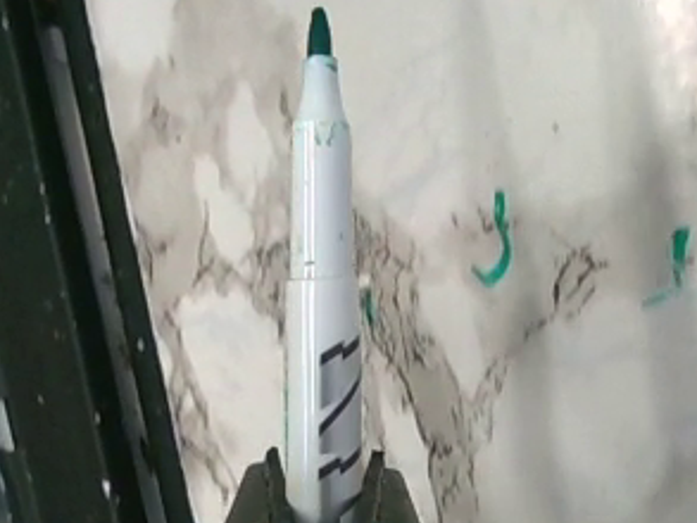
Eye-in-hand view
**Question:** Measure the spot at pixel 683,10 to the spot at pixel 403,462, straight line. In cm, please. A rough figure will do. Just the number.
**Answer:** 11

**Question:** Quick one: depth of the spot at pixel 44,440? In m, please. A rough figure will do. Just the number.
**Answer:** 0.29

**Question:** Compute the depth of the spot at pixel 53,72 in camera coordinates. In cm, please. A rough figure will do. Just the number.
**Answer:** 28

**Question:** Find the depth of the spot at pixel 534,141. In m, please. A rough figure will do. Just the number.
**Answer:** 0.18

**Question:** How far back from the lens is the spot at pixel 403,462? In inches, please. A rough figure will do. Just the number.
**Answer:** 8

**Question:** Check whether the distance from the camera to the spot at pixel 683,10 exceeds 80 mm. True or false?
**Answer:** true

